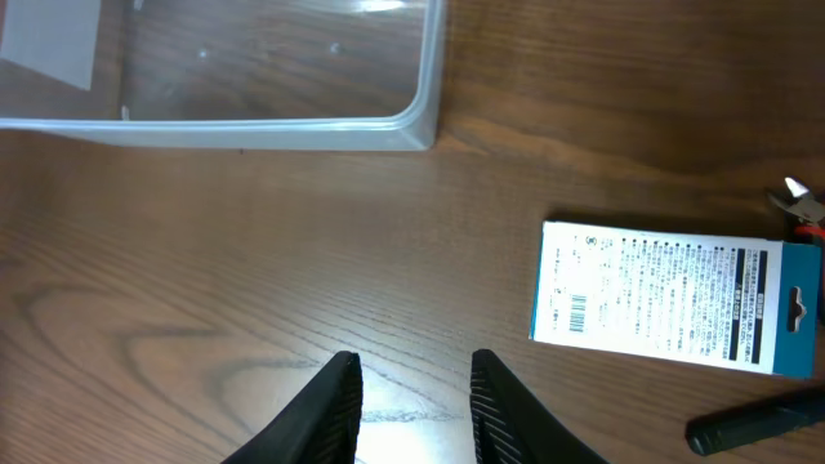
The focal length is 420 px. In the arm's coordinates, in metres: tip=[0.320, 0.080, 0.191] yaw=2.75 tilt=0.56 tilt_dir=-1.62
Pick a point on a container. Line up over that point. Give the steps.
Container: pixel (290, 75)
Going straight down, the gripper lands at: (470, 308)
Gap right in the image ≈ -0.141 m
Gap up in the image ≈ 0.183 m
Image right, in the arm's axes = (cos(yaw), sin(yaw)) = (cos(2.75), sin(2.75)) = (-0.924, 0.382)
Image up, in the arm's axes = (-sin(yaw), cos(yaw)) = (-0.382, -0.924)
Move = gap right × image right + gap up × image up = -0.141 × (-0.924, 0.382) + 0.183 × (-0.382, -0.924) = (0.060, -0.223) m
Target = tip + move = (0.320, 0.080) + (0.060, -0.223) = (0.380, -0.143) m
Distance to move = √(0.060² + (-0.223)²) = 0.231 m
Lined up to begin with (within 0.02 m)? 0.231 ≥ 0.02, so no
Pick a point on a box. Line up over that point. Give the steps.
Box: pixel (679, 297)
Going straight down, the gripper lands at: (470, 308)
Gap right in the image ≈ 0.124 m
Gap up in the image ≈ 0.011 m
Image right, in the arm's axes = (cos(yaw), sin(yaw)) = (cos(2.75), sin(2.75)) = (-0.924, 0.382)
Image up, in the arm's axes = (-sin(yaw), cos(yaw)) = (-0.382, -0.924)
Move = gap right × image right + gap up × image up = 0.124 × (-0.924, 0.382) + 0.011 × (-0.382, -0.924) = (-0.119, 0.037) m
Target = tip + move = (0.320, 0.080) + (-0.119, 0.037) = (0.201, 0.117) m
Distance to move = √((-0.119)² + 0.037²) = 0.125 m
Lined up to begin with (within 0.02 m)? 0.125 ≥ 0.02, so no
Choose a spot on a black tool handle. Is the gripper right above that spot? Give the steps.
Black tool handle: pixel (723, 431)
Going straight down, the gripper lands at: (470, 308)
Gap right in the image ≈ 0.149 m
Gap up in the image ≈ -0.068 m
Image right, in the arm's axes = (cos(yaw), sin(yaw)) = (cos(2.75), sin(2.75)) = (-0.924, 0.382)
Image up, in the arm's axes = (-sin(yaw), cos(yaw)) = (-0.382, -0.924)
Move = gap right × image right + gap up × image up = 0.149 × (-0.924, 0.382) + (-0.068) × (-0.382, -0.924) = (-0.112, 0.120) m
Target = tip + move = (0.320, 0.080) + (-0.112, 0.120) = (0.208, 0.200) m
Distance to move = √((-0.112)² + 0.120²) = 0.164 m
Lined up (within 0.02 m)? 0.164 ≥ 0.02, so no
